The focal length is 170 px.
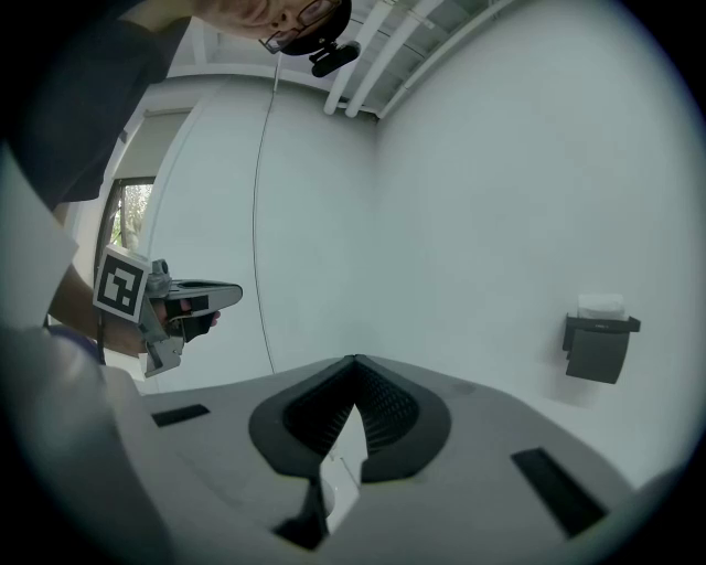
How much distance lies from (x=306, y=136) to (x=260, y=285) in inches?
49.85

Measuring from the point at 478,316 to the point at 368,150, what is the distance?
1.624 m

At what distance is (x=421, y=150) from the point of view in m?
0.815

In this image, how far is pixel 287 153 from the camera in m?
1.063

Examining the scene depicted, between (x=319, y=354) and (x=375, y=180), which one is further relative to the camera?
(x=375, y=180)

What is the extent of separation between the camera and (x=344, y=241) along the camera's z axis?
3.896 feet

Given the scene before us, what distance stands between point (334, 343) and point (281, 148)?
152.7cm

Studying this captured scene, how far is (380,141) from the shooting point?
129.1cm

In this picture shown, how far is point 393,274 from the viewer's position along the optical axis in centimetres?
100.4

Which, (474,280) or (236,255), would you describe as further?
(236,255)

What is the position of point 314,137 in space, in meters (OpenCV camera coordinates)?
(-0.349, -1.206, 1.160)

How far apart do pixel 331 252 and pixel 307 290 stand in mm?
312

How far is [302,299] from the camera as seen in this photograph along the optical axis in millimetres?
1042

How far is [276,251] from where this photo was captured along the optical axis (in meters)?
1.002

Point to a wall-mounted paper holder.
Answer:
(598,340)

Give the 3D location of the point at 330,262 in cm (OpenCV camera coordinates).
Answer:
(-17.4, -11.1, 113.4)

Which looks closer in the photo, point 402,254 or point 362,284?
point 402,254

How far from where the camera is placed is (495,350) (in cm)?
43.2
